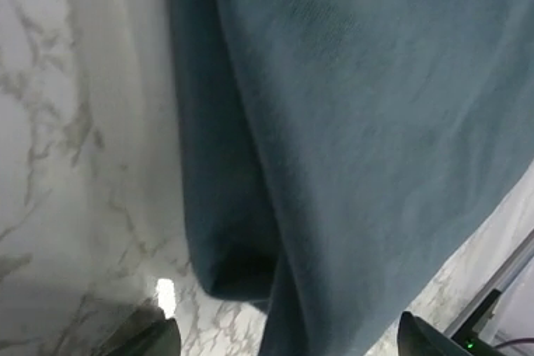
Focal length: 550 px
Is the cloth at (380, 69) sitting left or right of the fingertips?
A: left B: right
B
Camera distance of the cloth at (380, 69)?
A: 16 centimeters B: 11 centimeters
B
